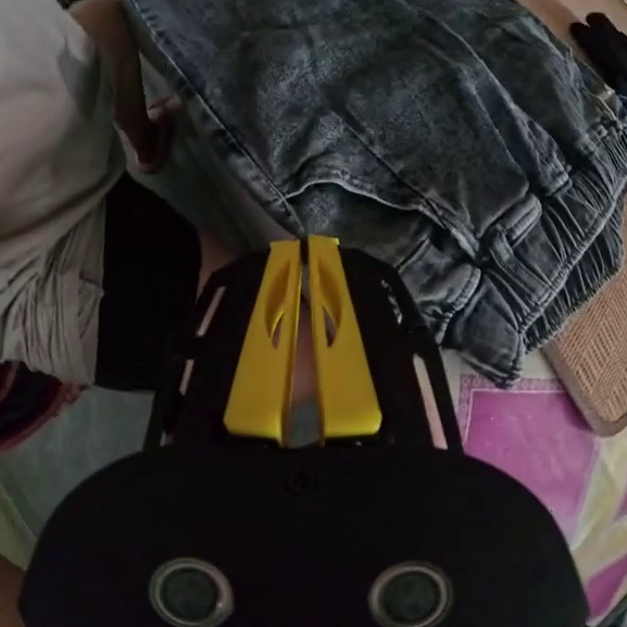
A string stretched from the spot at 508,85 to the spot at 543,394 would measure thirty-five centimetres.
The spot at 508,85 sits twenty-four centimetres from the camera.
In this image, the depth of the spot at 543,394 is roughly twenty-six centimetres.
